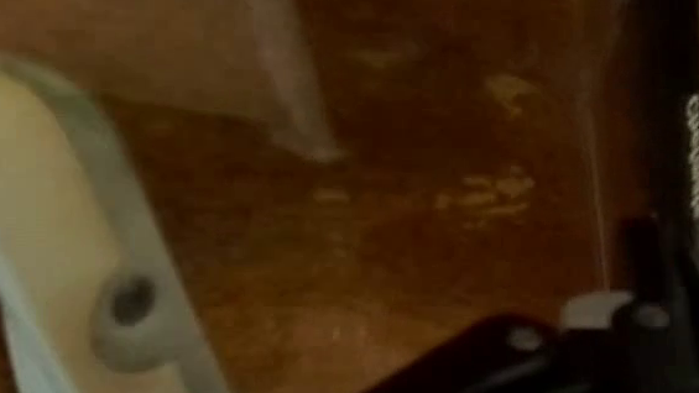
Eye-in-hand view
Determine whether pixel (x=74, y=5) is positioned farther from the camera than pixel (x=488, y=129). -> no
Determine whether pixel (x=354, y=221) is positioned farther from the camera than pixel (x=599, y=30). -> no
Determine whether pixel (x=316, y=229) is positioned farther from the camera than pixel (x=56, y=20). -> yes
